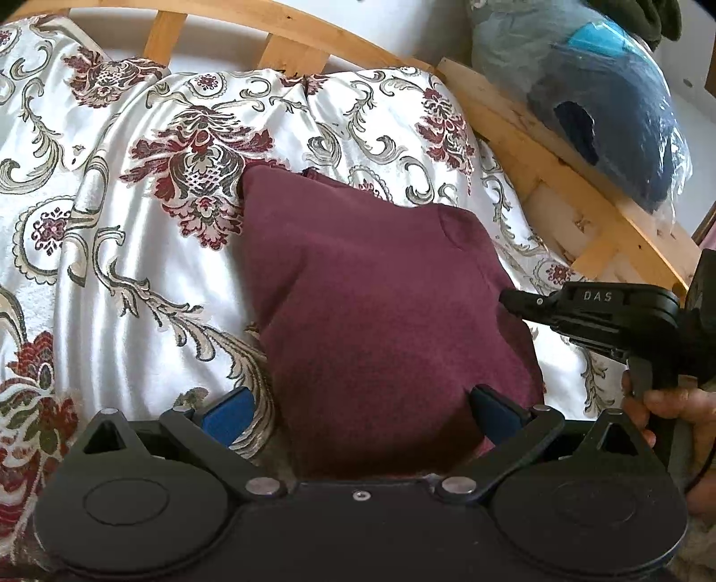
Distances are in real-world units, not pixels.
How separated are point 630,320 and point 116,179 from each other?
0.367 meters

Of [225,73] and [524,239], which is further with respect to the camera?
[524,239]

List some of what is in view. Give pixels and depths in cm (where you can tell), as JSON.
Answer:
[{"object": "white floral bedspread", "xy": [134, 278], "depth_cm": 17.1}, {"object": "folded maroon garment", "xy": [376, 305]}, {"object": "wooden bed rail", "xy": [559, 178], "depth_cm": 47.9}]

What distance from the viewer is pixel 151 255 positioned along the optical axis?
188mm

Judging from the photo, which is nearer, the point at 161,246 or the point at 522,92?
the point at 161,246

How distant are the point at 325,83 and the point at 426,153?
0.195 m

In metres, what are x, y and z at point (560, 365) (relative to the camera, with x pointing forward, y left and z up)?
(0.306, -0.207, -0.059)

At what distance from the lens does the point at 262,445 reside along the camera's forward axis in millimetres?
152

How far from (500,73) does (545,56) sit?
0.114 m

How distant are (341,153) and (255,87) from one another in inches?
6.86

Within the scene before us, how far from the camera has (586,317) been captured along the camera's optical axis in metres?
0.187

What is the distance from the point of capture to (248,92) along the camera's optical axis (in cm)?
36.3

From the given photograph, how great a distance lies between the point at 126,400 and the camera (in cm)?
12.8

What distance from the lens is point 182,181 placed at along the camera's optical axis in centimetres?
23.6

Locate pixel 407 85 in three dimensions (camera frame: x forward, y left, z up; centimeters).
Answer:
(45.9, -7.4, 36.7)

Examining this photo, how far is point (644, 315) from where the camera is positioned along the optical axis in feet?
0.456

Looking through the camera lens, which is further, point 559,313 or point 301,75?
point 301,75

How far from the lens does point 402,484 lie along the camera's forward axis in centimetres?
6.2
